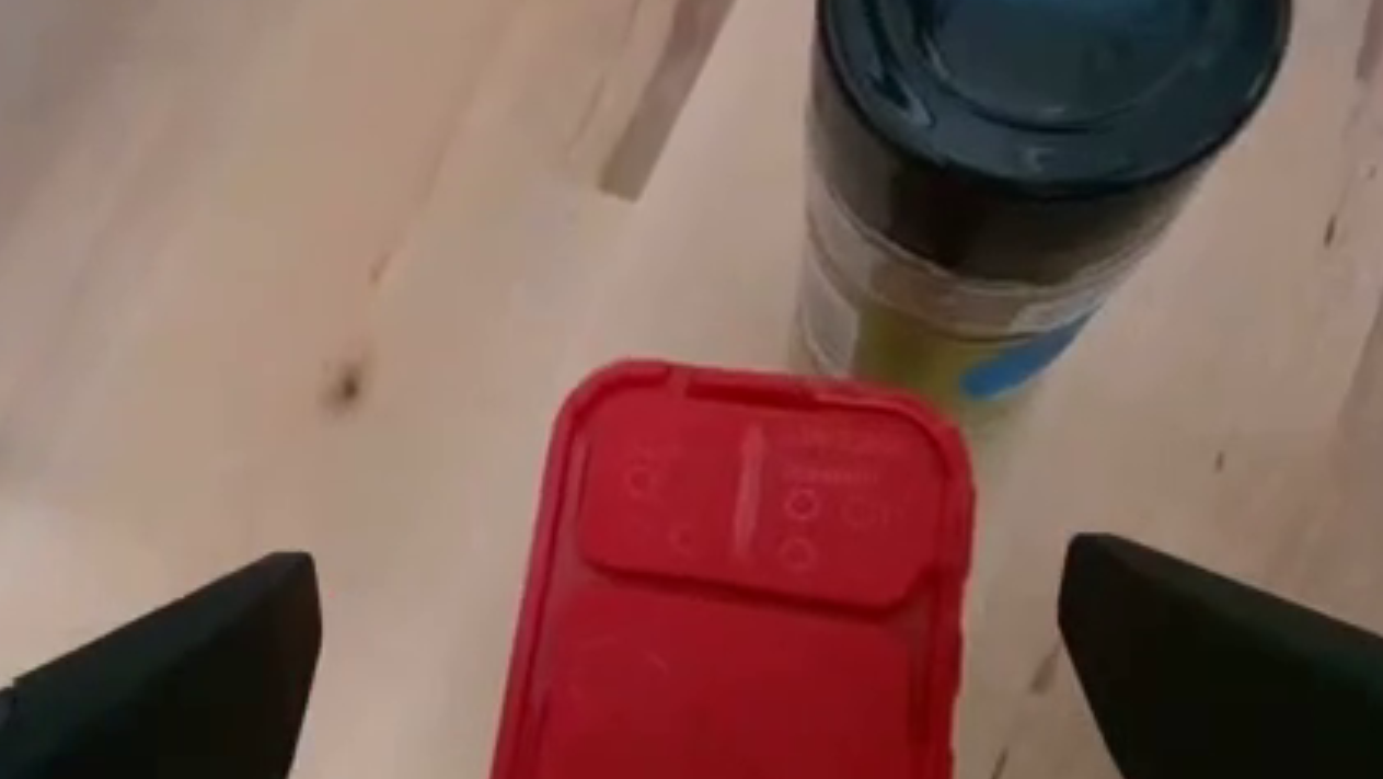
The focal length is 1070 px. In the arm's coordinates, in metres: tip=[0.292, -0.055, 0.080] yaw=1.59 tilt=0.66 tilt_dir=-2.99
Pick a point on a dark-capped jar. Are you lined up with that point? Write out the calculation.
Dark-capped jar: pixel (1039, 90)
Going straight down, the gripper lands at: (686, 610)
Gap right in the picture: about 0.036 m
Gap up in the picture: about 0.045 m
Picture right, in the arm's axes = (cos(yaw), sin(yaw)) = (cos(1.59), sin(1.59)) = (-0.019, 1.000)
Picture up, in the arm's axes = (-sin(yaw), cos(yaw)) = (-1.000, -0.019)
Move = gap right * picture right + gap up * picture up = 0.036 * (-0.019, 1.000) + 0.045 * (-1.000, -0.019) = (-0.046, 0.035) m
New position = tip + move = (0.292, -0.055) + (-0.046, 0.035) = (0.246, -0.020) m
Distance to move = sqrt((-0.046)^2 + 0.035^2) = 0.058 m
Lined up (within 0.02 m)? 0.058 >= 0.02, so no
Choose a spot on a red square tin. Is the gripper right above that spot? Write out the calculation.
Red square tin: pixel (727, 672)
Going straight down, the gripper lands at: (686, 610)
Gap right in the picture: about 0.004 m
Gap up in the picture: about -0.007 m
Picture right, in the arm's axes = (cos(yaw), sin(yaw)) = (cos(1.59), sin(1.59)) = (-0.019, 1.000)
Picture up, in the arm's axes = (-sin(yaw), cos(yaw)) = (-1.000, -0.019)
Move = gap right * picture right + gap up * picture up = 0.004 * (-0.019, 1.000) + (-0.007) * (-1.000, -0.019) = (0.007, 0.004) m
New position = tip + move = (0.292, -0.055) + (0.007, 0.004) = (0.299, -0.051) m
Distance to move = sqrt(0.007^2 + 0.004^2) = 0.008 m
Lined up (within 0.02 m)? 0.008 < 0.02, so yes
